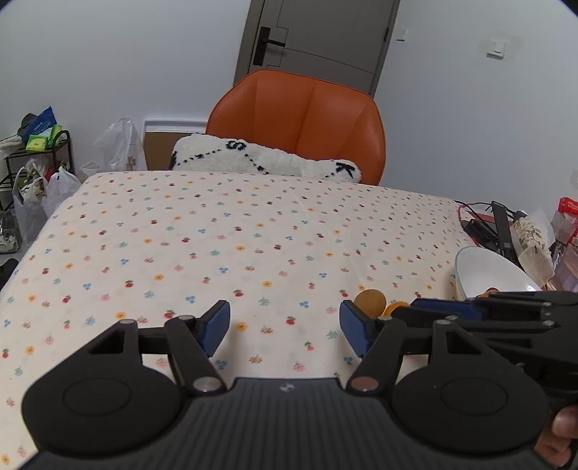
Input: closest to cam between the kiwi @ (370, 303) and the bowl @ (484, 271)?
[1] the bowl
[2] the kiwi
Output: 2
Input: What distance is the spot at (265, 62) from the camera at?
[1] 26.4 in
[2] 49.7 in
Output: 2
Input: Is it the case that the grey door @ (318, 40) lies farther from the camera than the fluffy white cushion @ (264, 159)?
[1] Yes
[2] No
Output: 1
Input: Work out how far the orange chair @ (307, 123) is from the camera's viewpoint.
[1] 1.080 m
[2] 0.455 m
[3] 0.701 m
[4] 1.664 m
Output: 3
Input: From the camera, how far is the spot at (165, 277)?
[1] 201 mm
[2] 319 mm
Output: 1
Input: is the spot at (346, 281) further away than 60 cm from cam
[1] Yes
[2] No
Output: 2
